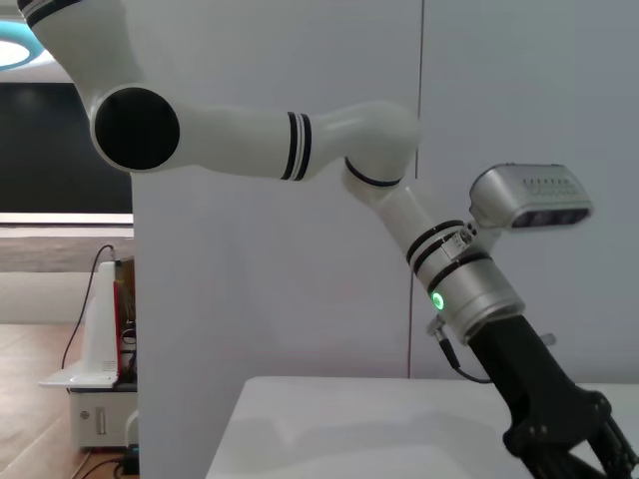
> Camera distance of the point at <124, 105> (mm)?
About 419 millimetres
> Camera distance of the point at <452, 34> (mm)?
About 785 millimetres
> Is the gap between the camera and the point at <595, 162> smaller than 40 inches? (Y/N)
Y
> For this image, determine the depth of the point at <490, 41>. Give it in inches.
About 31 inches
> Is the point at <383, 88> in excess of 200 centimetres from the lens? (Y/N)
N
